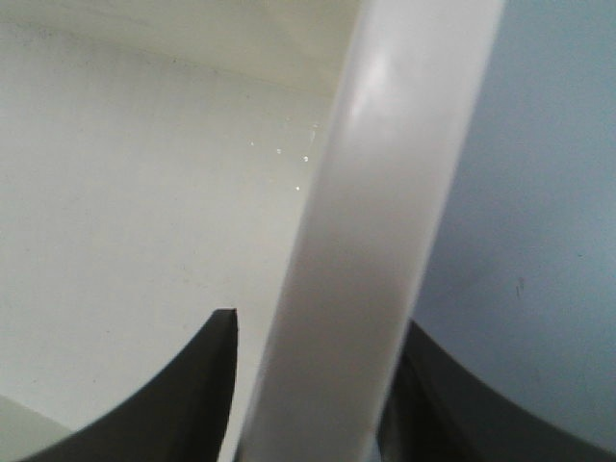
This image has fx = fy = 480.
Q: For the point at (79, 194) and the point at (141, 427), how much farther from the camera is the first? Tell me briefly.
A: Depth difference is 24.2 centimetres.
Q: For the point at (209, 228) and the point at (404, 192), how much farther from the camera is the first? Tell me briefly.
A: Depth difference is 21.6 centimetres.
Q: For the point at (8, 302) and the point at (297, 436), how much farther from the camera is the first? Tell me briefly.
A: Depth difference is 24.8 centimetres.
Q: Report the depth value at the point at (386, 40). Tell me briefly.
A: Maybe 6.8 centimetres.
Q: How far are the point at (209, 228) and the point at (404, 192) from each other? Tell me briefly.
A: ~22.9 centimetres
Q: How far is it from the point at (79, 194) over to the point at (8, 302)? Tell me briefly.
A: Best guess: 8.7 centimetres.
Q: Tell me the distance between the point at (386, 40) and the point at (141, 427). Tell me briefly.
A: I get 6.7 centimetres.
